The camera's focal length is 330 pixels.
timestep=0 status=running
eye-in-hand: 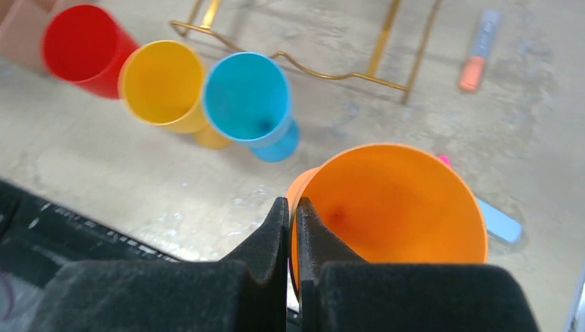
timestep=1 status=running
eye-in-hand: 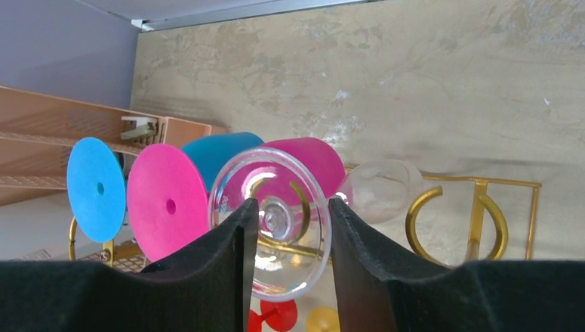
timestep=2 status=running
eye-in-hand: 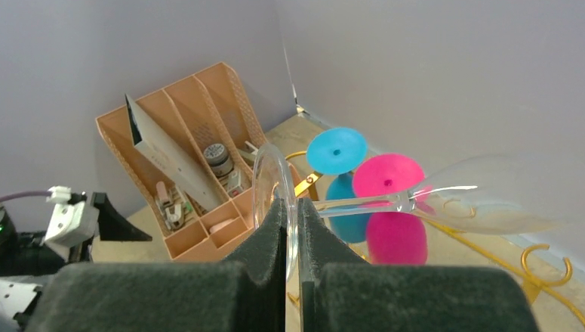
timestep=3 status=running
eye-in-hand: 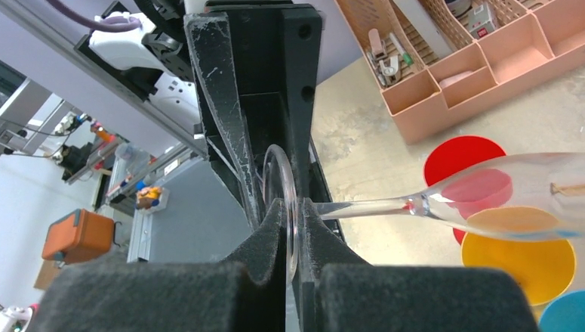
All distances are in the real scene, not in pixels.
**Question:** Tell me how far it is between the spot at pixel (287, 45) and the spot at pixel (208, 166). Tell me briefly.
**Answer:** approx 75.0cm

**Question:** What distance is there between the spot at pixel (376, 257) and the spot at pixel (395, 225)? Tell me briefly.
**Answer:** Straight line: 6.0cm.

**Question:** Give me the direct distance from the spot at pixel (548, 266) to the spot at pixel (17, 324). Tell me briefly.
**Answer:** Estimated: 110.0cm.

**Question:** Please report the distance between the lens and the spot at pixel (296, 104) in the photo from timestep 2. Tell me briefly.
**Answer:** Maybe 111.3cm.

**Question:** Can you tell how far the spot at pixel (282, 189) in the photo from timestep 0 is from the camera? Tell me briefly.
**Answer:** It's 45.2cm away.

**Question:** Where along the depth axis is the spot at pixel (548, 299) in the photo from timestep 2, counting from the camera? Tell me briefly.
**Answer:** Looks like 54.5cm.

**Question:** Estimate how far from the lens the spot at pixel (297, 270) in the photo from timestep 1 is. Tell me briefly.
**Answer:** About 13.8cm from the camera.

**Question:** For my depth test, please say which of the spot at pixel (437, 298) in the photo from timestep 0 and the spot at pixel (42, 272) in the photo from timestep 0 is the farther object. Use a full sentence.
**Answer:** The spot at pixel (42, 272) in the photo from timestep 0 lies farther out.

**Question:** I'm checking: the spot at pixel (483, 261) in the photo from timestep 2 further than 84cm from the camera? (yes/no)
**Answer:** No

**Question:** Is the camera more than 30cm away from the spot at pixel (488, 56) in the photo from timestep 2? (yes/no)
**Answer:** Yes

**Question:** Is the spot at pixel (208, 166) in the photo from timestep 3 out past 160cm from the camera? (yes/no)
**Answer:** No

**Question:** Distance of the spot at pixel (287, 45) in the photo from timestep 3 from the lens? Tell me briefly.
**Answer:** 17.4cm from the camera.

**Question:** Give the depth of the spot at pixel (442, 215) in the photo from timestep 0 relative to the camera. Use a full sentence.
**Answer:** The camera is 14.9cm from the spot at pixel (442, 215) in the photo from timestep 0.

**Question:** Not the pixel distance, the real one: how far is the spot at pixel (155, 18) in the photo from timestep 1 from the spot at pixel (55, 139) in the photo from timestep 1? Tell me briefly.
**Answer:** About 34.7cm, straight-line.

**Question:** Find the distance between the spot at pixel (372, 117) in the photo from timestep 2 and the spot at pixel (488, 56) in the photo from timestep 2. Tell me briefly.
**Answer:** My estimate is 34.1cm.

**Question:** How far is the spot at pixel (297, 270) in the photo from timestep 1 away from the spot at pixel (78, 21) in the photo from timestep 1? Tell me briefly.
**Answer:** I get 82.4cm.

